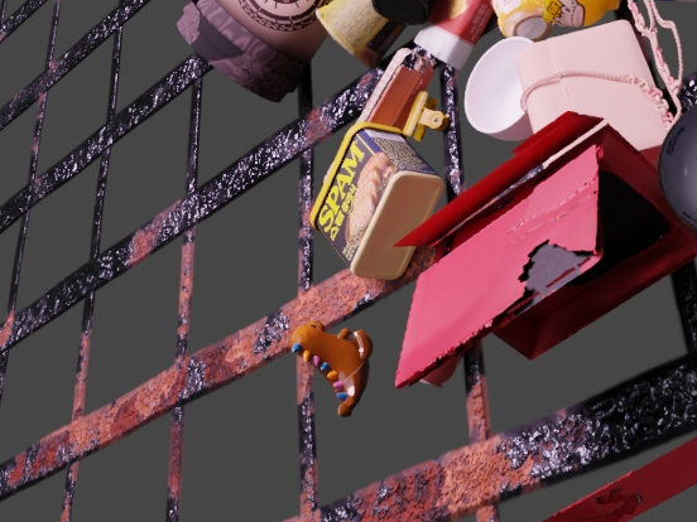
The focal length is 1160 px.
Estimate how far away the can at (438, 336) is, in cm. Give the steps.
Edge pixels: (422, 277), (398, 388)
Physical size ≈ 10.9 cm
Size in pixels = √((422 − 398)² + (388 − 277)²) = 114 px
Distance = focal length × physical size ÷ size in pixels = 1160 × 10.9 ÷ 114 = 110.9 cm
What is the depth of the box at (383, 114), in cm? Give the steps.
Edge pixels: (409, 47), (330, 178)
Physical size ≈ 17.2 cm
Size in pixels = √((409 − 330)² + (178 − 47)²) = 153 px
Distance = focal length × physical size ÷ size in pixels = 1160 × 17.2 ÷ 153 = 130.4 cm
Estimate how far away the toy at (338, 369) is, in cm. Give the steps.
Edge pixels: (344, 328), (344, 417)
Physical size ≈ 9.1 cm
Size in pixels = 417 − 328 = 89 px
Distance = focal length × physical size ÷ size in pixels = 1160 × 9.1 ÷ 89 = 118.6 cm
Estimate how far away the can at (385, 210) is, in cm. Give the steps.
Edge pixels: (407, 138), (345, 263)
Physical size ≈ 14.8 cm
Size in pixels = √((407 − 345)² + (263 − 138)²) = 140 px
Distance = focal length × physical size ÷ size in pixels = 1160 × 14.8 ÷ 140 = 122.6 cm
